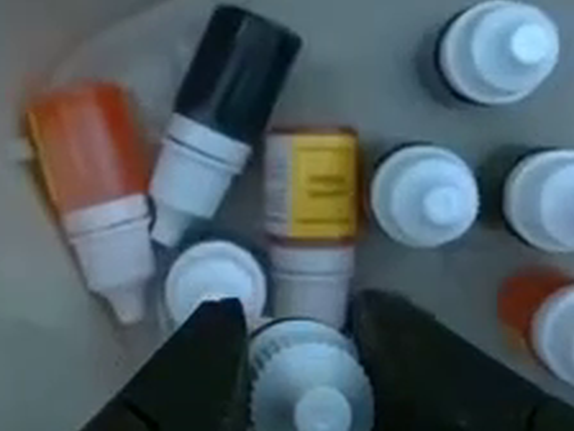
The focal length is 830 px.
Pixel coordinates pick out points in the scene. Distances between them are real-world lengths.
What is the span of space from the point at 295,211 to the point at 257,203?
0.046 ft

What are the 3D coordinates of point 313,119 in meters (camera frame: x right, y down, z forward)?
(0.005, -0.020, 0.174)

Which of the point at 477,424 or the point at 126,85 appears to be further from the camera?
the point at 126,85

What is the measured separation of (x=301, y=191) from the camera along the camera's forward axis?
157 millimetres

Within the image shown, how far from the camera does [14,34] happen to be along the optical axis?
0.144 meters

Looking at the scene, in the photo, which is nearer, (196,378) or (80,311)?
(196,378)

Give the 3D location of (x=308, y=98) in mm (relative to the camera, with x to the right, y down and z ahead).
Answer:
(4, -25, 174)

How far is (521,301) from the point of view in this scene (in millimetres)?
164

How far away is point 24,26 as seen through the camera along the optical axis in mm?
146

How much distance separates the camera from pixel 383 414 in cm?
9.3

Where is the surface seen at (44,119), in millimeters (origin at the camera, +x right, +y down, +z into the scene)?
(-47, -18, 155)

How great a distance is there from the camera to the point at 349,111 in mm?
174

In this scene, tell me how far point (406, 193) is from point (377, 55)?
4.9 centimetres

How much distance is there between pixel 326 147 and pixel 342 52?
0.089 feet

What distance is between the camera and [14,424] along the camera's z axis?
0.122 metres

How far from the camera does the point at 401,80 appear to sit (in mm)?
174

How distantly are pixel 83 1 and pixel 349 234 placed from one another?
6.7 centimetres

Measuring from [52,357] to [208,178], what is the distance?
0.043 metres

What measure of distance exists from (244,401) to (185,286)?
0.068 m

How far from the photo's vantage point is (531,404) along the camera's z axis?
77mm
